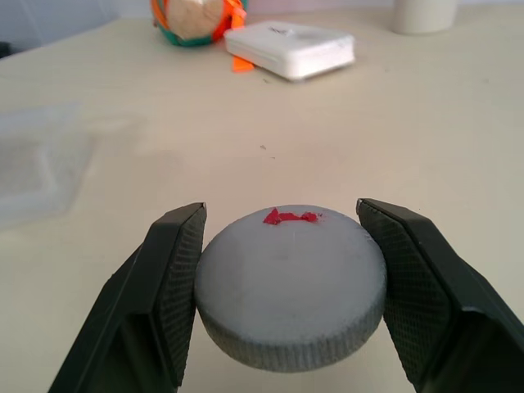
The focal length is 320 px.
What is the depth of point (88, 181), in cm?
25.0
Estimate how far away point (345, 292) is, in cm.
6.9
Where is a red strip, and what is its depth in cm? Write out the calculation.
Position in the image: (275, 217)
Edges: (267, 216), (317, 216)
Size in the image = 317 - 267 = 50 px
Actual size ≈ 1.4 cm
Distance = focal length * actual size / size in the image = 320 * 1.4 / 50 = 9.0 cm
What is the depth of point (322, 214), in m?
0.091
